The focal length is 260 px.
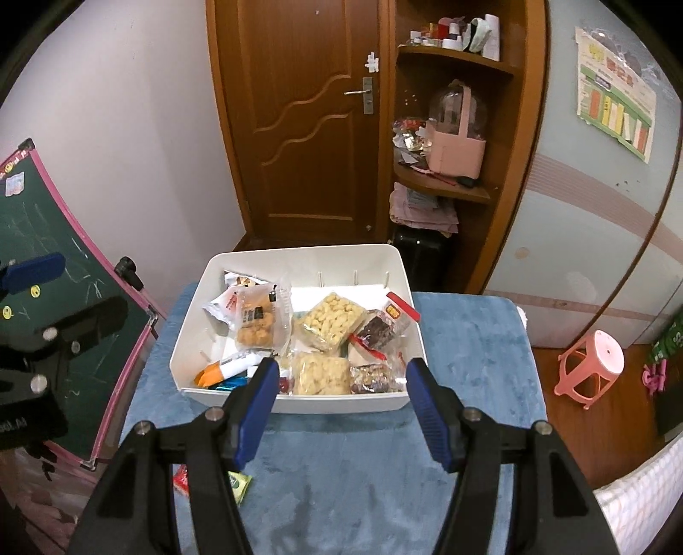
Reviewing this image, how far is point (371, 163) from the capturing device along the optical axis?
1.210 metres

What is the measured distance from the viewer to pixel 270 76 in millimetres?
904

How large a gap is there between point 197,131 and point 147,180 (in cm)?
39.5

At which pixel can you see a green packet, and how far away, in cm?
(239,483), 23.8 cm

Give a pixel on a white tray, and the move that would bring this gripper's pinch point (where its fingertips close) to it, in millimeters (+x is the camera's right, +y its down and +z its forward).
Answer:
[342, 404], offset (-1, 85, 143)

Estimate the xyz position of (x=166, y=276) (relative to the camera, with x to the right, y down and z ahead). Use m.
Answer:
(-0.789, -0.082, 0.978)

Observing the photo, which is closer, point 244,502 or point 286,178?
point 244,502

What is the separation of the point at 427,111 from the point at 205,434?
1.293m

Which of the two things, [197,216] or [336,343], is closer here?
[336,343]

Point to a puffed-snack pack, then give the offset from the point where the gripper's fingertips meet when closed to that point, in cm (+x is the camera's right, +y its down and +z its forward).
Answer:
(331,320), offset (-1.6, -0.1, 22.4)

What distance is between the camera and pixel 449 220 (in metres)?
0.973

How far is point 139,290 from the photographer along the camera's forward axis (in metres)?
0.554

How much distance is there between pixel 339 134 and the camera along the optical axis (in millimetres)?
1119

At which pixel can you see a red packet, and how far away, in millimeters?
(182, 478), 217 millimeters

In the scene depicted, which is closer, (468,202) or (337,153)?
(468,202)

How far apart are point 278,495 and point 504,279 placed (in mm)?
919

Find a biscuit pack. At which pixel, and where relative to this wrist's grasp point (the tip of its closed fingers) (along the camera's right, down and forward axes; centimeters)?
(256, 320), offset (-11.4, -0.1, 20.3)

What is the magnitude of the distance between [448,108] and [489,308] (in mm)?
603

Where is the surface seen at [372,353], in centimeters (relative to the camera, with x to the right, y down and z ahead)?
(3.8, 7.4, 32.3)

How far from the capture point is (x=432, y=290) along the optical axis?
119.7cm

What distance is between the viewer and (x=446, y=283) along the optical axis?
1105 millimetres

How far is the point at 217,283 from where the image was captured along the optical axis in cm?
41.8
